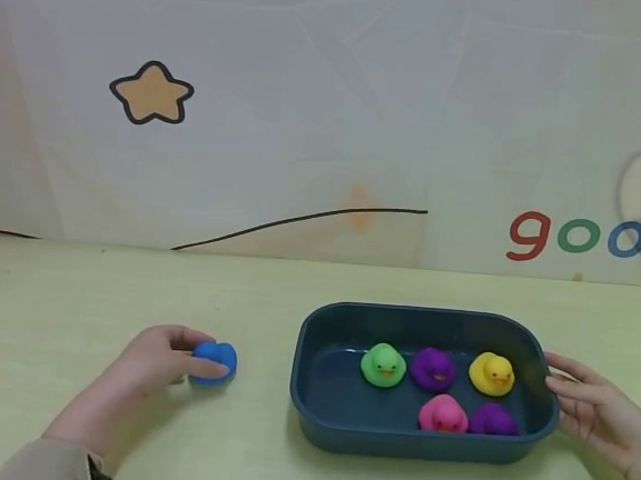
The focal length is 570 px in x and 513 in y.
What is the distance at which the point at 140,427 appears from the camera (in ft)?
1.772

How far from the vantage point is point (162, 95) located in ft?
2.142

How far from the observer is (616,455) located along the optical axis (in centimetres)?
49.6

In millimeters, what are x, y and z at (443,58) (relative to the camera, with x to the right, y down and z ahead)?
(140, -229, 620)

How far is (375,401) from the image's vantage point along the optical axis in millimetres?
596

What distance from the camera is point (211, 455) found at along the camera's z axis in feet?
1.806

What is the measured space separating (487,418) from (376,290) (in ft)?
0.770

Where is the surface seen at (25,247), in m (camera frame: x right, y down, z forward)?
(-0.381, 0.008, 0.789)

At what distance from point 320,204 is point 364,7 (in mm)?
276

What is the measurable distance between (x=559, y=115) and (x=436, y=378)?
365mm

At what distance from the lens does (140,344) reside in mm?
553

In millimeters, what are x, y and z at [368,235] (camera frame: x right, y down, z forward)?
(65, -7, 761)

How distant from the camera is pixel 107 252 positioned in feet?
2.563

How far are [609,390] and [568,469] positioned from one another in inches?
3.65

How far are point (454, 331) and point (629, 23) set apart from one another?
0.427 meters

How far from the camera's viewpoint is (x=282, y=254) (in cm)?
78.0

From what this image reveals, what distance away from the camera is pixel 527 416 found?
565 mm

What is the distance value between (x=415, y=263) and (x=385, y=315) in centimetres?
14.4
